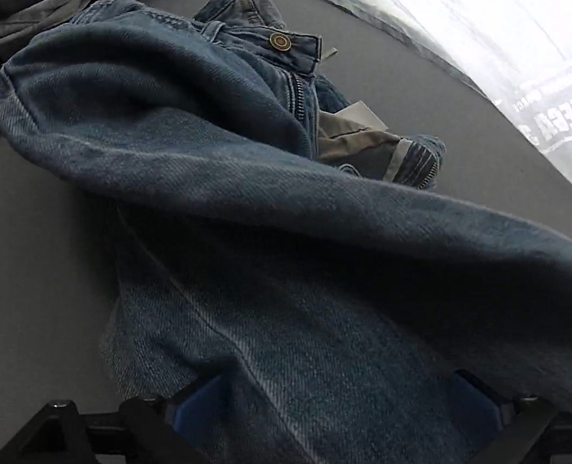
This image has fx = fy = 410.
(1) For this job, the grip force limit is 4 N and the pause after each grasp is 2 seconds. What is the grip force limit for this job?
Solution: The grip force limit is 4 N.
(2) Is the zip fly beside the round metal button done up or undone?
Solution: Undone
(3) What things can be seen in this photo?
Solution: Blue jeans, a grey surface, white plastic with printing, part of a dark grey item, and two black gripper fingers with blue pads
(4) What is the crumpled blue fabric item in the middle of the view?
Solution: It is a pair of denim jeans.
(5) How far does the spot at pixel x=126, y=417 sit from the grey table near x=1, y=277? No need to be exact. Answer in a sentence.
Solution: It's about 7 inches.
